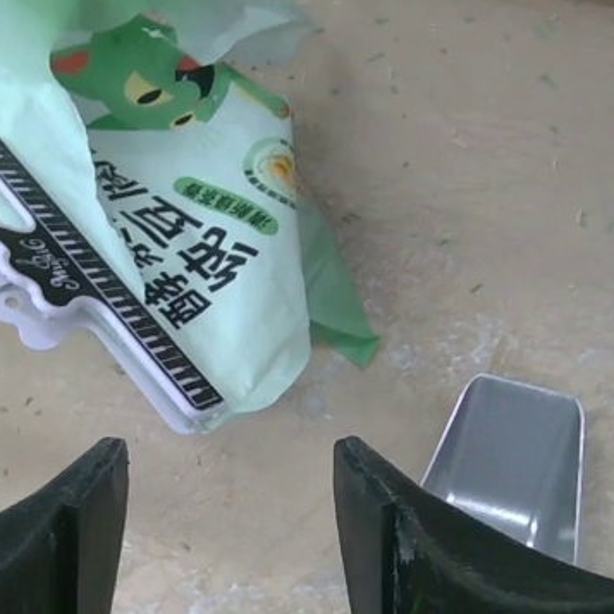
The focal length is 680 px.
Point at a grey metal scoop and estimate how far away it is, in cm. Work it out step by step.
Location: (516, 463)
Edge pixels: (445, 426), (582, 486)
Apparent size = sqrt((582 - 445)**2 + (486 - 426)**2) = 150 px
Real size ~ 6.8 cm
Depth = focal length * real size / apparent size = 680 * 6.8 / 150 = 30.8 cm
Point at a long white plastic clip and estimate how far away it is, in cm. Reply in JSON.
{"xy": [86, 291], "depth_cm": 23.7}
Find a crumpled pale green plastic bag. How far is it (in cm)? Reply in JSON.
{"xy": [190, 214], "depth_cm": 29.3}
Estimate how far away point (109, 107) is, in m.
0.33
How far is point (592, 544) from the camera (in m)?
0.34
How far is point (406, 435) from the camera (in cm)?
37.2
